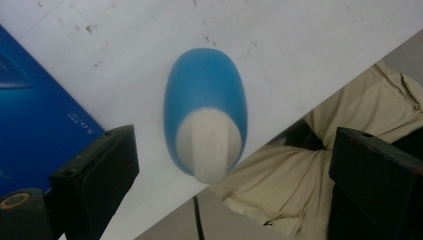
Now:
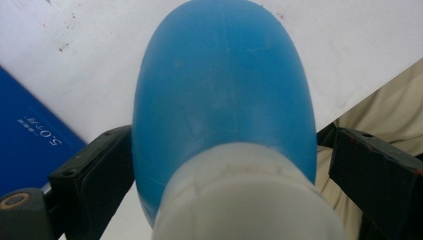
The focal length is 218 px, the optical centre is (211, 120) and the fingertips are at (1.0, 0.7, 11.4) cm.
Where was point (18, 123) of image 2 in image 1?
[67, 116]
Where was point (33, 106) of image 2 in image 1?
[74, 106]
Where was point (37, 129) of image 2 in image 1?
[79, 121]
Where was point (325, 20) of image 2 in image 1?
[287, 47]
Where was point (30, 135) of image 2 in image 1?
[74, 125]
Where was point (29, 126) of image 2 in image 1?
[74, 119]
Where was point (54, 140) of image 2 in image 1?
[89, 130]
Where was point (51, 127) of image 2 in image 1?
[86, 120]
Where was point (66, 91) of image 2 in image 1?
[96, 95]
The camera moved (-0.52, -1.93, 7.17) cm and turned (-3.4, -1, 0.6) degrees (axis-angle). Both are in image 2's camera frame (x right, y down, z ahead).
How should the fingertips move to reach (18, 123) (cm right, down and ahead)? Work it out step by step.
Match in image 1: (67, 116)
Lens distortion: small
Without the rotation = (67, 116) rotated by (3.4, 1, -0.6) degrees = (72, 105)
Disparity in x = 72 - 18 = 54 px
Pixels from centre = 72 - 211 = -139 px
Depth = (focal length * move right - pixels from centre * move ahead) / disparity = (218 * (-0.52) - (-139) * 7.17) / 54 = (-113.36 - (-996.63)) / 54 = 883.27 / 54 = 16.4 cm
Right of the camera ~ -14.7 cm
Down from the camera ~ 0.2 cm
Offset = (right, down, depth) - fingertips = (-14.7, 0.2, 16.4) - (1.0, 0.7, 11.4) = (-15.7, -0.5, 5.0) cm
Is that point where the fingertips would close? no
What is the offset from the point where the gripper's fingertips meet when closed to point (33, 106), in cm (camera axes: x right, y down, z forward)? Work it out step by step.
Match in image 1: (74, 106)
Lens distortion: small
Without the rotation = (74, 106) rotated by (3.4, 1, -0.6) degrees = (78, 95)
Disparity in x = 78 - 33 = 45 px
Pixels from centre = 78 - 211 = -133 px
Depth = (focal length * move right - pixels from centre * move ahead) / disparity = (218 * (-0.52) - (-133) * 7.17) / 45 = (-113.36 - (-953.61)) / 45 = 840.25 / 45 = 18.7 cm
Right of the camera ~ -15.5 cm
Down from the camera ~ -1.2 cm
Offset = (right, down, depth) - fingertips = (-15.5, -1.2, 18.7) - (1.0, 0.7, 11.4) = (-16.5, -1.9, 7.3) cm
Is that point where the fingertips would close? no
